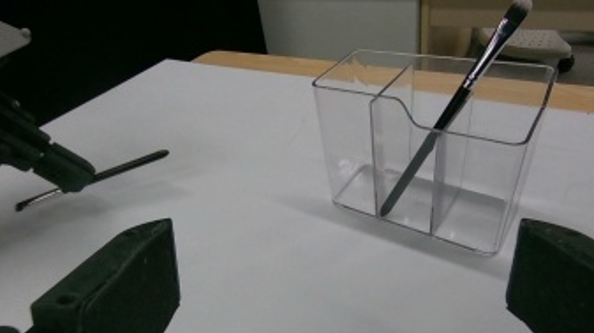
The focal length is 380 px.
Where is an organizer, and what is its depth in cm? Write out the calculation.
Pixel: (385, 90)
Edge pixels: (316, 102), (528, 164)
Apparent size = √((528 - 316)² + (164 - 102)²) = 221 px
Actual size ≈ 12.8 cm
Distance = focal length × actual size / apparent size = 380 × 12.8 / 221 = 22.0 cm
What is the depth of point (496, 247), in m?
0.239
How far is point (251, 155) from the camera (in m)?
0.379
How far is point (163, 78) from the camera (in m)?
0.585
